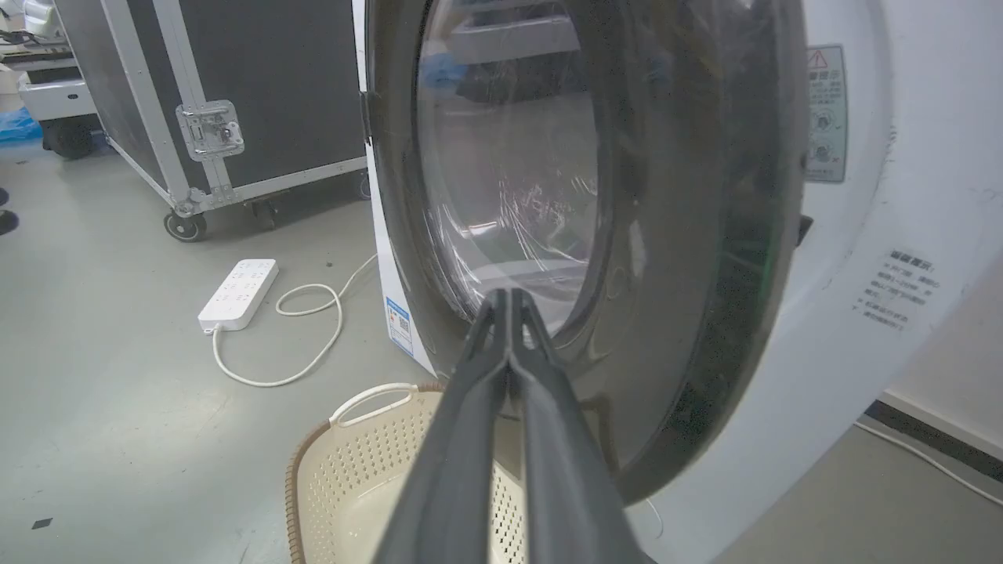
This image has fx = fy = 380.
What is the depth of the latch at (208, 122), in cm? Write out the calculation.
True size ≈ 12.0 cm
Opposite edges: (203, 104), (218, 157)
Size in pixels = sqrt((218 - 203)^2 + (157 - 104)^2) = 55 px
Distance from the camera = focal length * true size / size in pixels = 380 * 12.0 / 55 = 82.9 cm
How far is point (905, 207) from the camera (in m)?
0.200
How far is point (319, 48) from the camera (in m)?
0.993
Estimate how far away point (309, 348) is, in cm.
77.4
